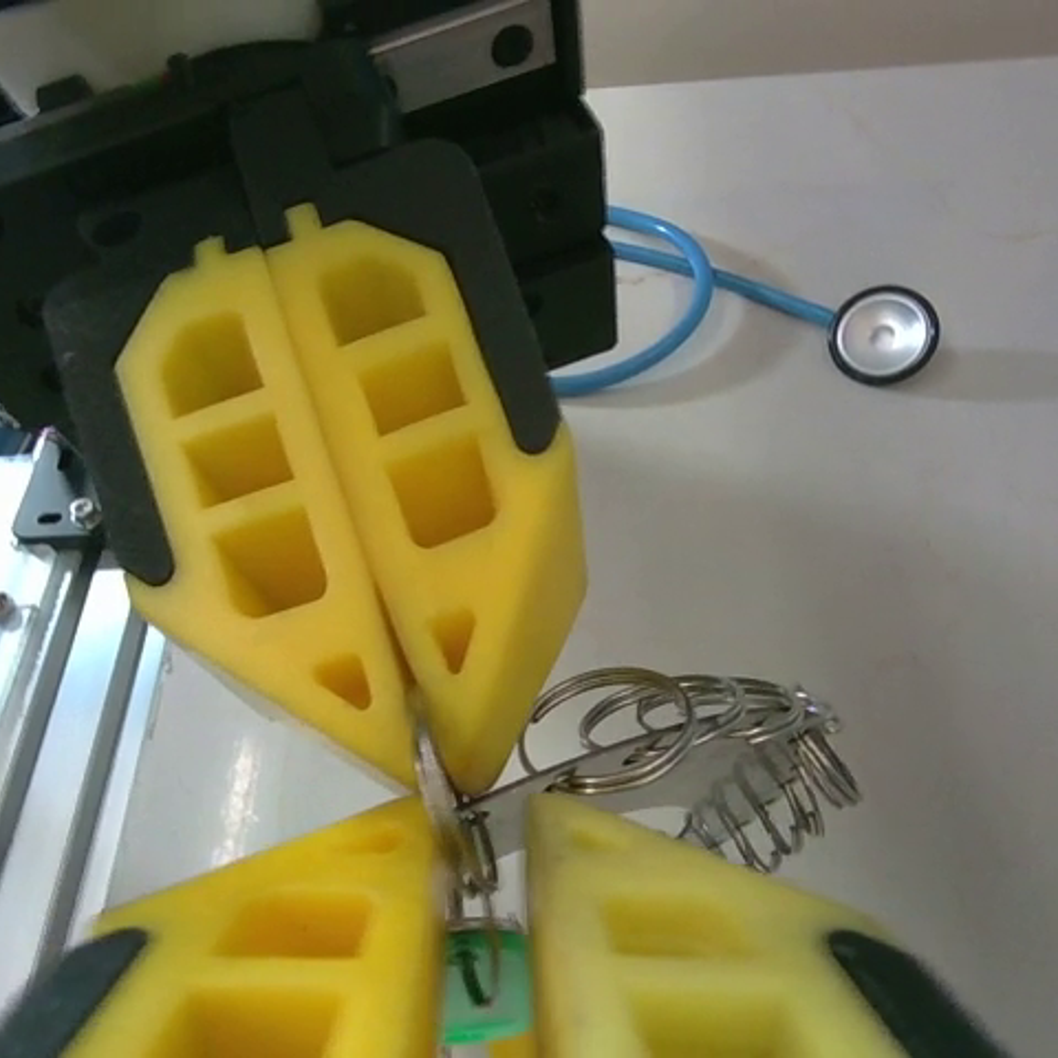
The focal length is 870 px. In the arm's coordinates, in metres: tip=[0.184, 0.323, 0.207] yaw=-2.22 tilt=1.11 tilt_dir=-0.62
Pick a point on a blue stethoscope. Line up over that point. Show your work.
Blue stethoscope: at (884, 331)
Spot straight below the gripper: (518, 1045)
Gap right in the picture ≈ 0.168 m
Gap up in the picture ≈ 0.275 m
Picture right, in the arm's axes = (cos(yaw), sin(yaw)) = (cos(-2.22), sin(-2.22)) = (-0.605, -0.797)
Picture up, in the arm's axes = (-sin(yaw), cos(yaw)) = (0.797, -0.605)
Move = gap right × picture right + gap up × picture up = 0.168 × (-0.605, -0.797) + 0.275 × (0.797, -0.605) = (0.118, -0.300) m
Goal = tip + move = (0.184, 0.323) + (0.118, -0.300) = (0.302, 0.023) m
Length of the move = √(0.118² + (-0.300)²) = 0.322 m
Lined up to begin with (within 0.02 m)? 0.322 ≥ 0.02, so no
